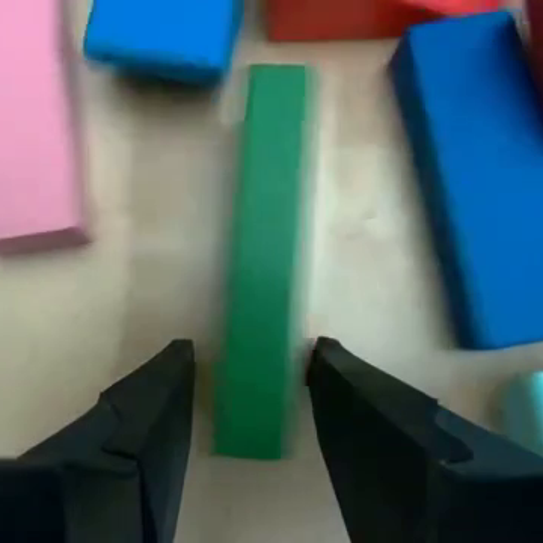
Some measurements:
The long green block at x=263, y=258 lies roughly 2.5 cm from the fingertips.
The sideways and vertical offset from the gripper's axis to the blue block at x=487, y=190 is 4.6 cm to the right and 3.7 cm up.
